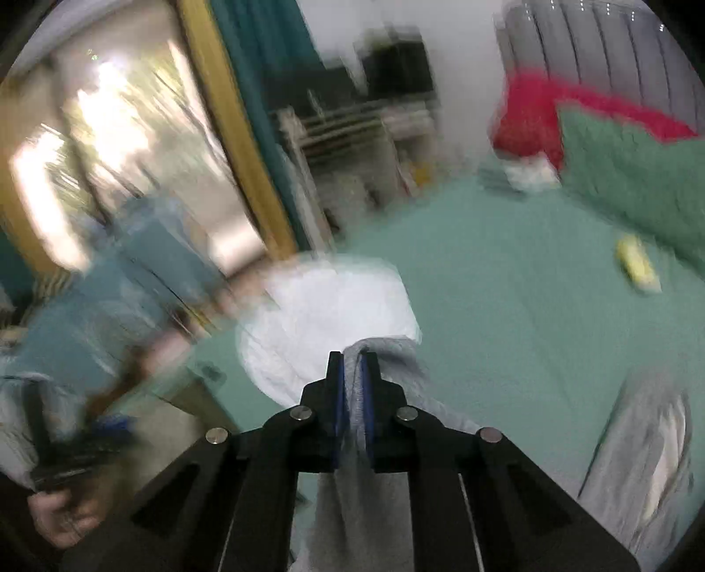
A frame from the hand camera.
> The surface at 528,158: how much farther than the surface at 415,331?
31.2 cm
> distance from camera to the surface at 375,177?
158.6 cm
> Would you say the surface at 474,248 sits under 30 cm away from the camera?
No
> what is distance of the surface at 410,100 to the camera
117.2 cm
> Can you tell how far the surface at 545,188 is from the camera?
71.0 cm
